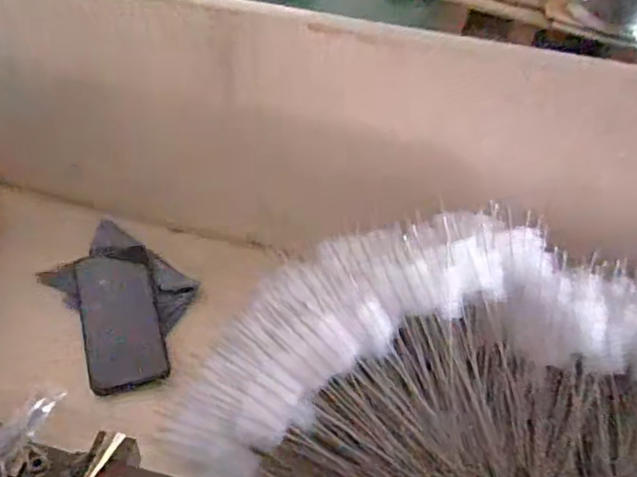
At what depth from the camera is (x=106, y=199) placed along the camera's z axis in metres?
0.729

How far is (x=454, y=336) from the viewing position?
1.583ft

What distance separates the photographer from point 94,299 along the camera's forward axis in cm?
59.7

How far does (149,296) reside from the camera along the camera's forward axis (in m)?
0.603

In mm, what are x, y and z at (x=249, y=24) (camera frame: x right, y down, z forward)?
(-63, -187, 544)

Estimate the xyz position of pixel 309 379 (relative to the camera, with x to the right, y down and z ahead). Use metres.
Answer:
(-0.008, 0.113, 0.466)

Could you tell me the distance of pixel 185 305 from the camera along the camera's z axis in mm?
611

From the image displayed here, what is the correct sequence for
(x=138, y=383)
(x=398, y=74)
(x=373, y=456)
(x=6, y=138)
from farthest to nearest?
(x=6, y=138) → (x=398, y=74) → (x=138, y=383) → (x=373, y=456)

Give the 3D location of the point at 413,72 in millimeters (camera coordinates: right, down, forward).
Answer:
(93, -165, 634)

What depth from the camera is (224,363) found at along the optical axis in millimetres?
489

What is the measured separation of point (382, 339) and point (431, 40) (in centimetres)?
31.9

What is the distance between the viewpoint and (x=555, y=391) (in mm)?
508

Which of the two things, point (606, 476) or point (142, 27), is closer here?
point (606, 476)

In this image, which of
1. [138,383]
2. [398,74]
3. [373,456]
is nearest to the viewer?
[373,456]

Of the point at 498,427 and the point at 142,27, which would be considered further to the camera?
the point at 142,27

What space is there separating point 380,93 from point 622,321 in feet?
1.033

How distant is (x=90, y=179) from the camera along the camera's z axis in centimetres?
72.1

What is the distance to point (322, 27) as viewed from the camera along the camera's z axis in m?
0.528

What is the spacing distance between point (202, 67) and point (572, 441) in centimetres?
47.6

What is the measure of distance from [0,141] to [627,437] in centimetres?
73.3

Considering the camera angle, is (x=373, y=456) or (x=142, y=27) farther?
(x=142, y=27)

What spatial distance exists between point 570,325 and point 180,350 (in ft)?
1.150

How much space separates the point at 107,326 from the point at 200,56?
10.99 inches
